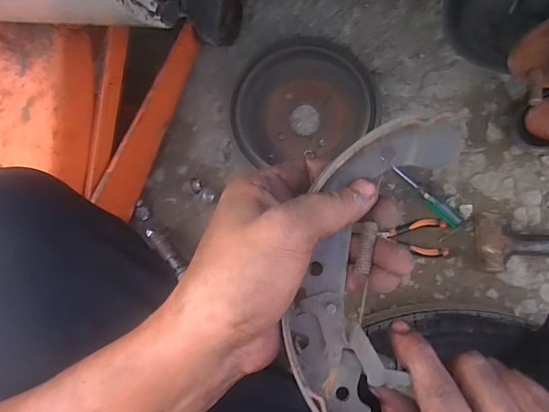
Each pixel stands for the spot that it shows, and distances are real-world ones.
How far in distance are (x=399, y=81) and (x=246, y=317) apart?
0.598 meters

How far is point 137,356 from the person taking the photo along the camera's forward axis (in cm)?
17.8

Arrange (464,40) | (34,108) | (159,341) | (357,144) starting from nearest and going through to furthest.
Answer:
1. (159,341)
2. (357,144)
3. (464,40)
4. (34,108)

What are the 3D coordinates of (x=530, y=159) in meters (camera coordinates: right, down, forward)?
(0.420, -0.076, 0.630)

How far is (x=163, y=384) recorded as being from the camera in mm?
179

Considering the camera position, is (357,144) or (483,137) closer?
(357,144)

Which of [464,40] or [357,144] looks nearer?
[357,144]

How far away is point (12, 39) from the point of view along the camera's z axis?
1.568ft

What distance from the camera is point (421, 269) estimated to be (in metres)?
0.632

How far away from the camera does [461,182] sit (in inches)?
25.05

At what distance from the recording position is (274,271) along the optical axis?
0.168 meters

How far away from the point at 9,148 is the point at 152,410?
46.0cm

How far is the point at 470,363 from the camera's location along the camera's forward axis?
208 millimetres

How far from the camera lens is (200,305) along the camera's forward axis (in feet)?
0.569

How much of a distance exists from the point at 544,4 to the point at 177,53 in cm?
49.3

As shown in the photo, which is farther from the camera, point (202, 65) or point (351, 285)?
point (202, 65)

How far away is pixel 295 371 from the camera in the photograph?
0.196 meters

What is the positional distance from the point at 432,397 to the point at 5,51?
21.84 inches

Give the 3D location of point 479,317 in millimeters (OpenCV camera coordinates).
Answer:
(243, 132, 460)

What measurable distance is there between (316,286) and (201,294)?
0.217 ft

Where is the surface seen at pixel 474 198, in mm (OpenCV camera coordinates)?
(323, -13, 628)

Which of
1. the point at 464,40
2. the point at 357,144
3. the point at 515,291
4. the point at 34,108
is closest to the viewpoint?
the point at 357,144

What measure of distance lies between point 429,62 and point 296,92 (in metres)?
0.231
